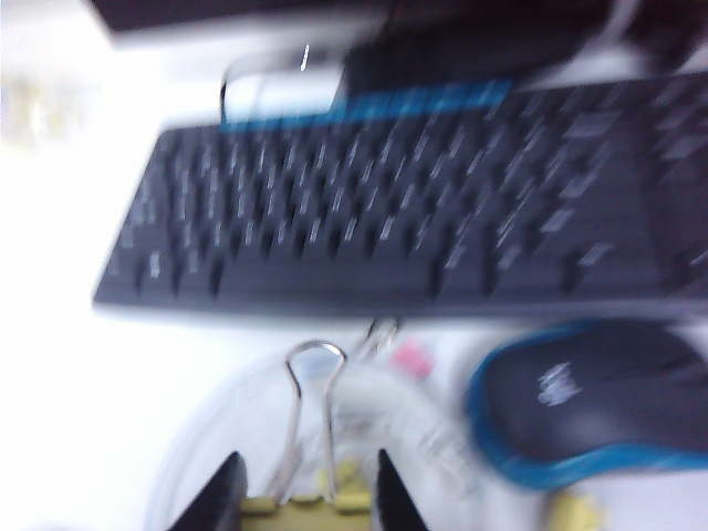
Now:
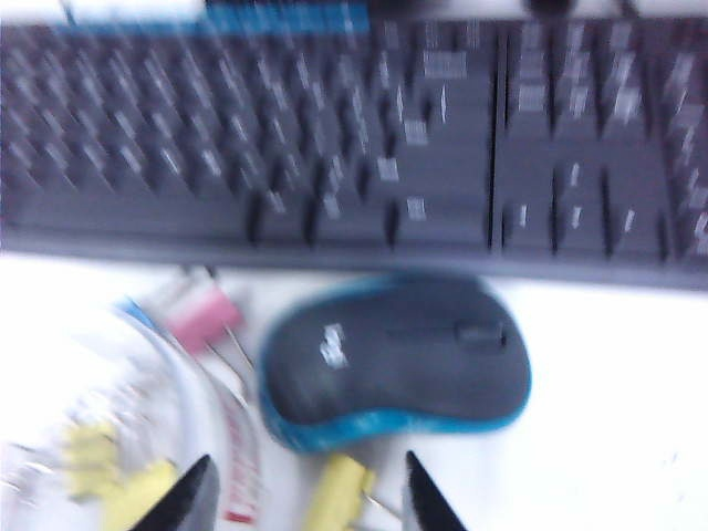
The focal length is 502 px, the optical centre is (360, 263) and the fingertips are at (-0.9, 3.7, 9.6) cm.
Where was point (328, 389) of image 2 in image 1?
[567, 427]
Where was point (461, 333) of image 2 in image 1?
[674, 370]
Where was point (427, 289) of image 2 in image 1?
[624, 330]
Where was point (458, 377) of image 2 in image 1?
[684, 413]
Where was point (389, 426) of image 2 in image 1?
[626, 462]
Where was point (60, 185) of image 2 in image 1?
[246, 257]
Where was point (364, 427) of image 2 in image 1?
[605, 463]
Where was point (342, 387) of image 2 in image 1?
[580, 424]
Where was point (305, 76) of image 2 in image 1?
[456, 147]
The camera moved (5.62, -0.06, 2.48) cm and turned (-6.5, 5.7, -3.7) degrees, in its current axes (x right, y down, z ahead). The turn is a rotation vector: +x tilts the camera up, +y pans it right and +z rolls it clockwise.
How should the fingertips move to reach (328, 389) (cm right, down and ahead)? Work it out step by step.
Same point in image 1: (567, 427)
Lens distortion: small
With the camera's turn undone = (567, 427) rotated by (6.5, -5.7, 3.7) degrees = (497, 372)
Parallax in x = 497 - 328 = 169 px
Pixels from centre = 497 - 360 = 137 px
Depth = (focal length * move right - pixels from centre * move ahead) / parallax = (502 * 5.62 - 137 * 2.48) / 169 = (2821.24 - 339.76) / 169 = 2481.48 / 169 = 14.7 cm
Right of the camera = (x - centre x) * depth / focal length = (328 - 360) * 14.7 / 502 = -0.9 cm
Down from the camera = (y - centre y) * depth / focal length = (389 - 263) * 14.7 / 502 = 3.7 cm
From the fingertips = (right, down, depth) - fingertips = (-0.9, 3.7, 14.7) - (-0.9, 3.7, 9.6) = (0.0, 0.0, 5.1) cm
Between the fingers? no
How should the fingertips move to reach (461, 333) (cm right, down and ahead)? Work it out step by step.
Same point in image 1: (674, 370)
Lens distortion: small
With the camera's turn undone = (674, 370) rotated by (6.5, -5.7, 3.7) degrees = (598, 325)
Parallax in x = 598 - 461 = 137 px
Pixels from centre = 598 - 360 = 238 px
Depth = (focal length * move right - pixels from centre * move ahead) / parallax = (502 * 5.62 - 238 * 2.48) / 137 = (2821.24 - 590.24) / 137 = 2231 / 137 = 16.3 cm
Right of the camera = (x - centre x) * depth / focal length = (461 - 360) * 16.3 / 502 = 3.3 cm
Down from the camera = (y - centre y) * depth / focal length = (333 - 263) * 16.3 / 502 = 2.3 cm
From the fingertips = (right, down, depth) - fingertips = (3.3, 2.3, 16.3) - (-0.9, 3.7, 9.6) = (4.2, -1.4, 6.7) cm
Between the fingers? no
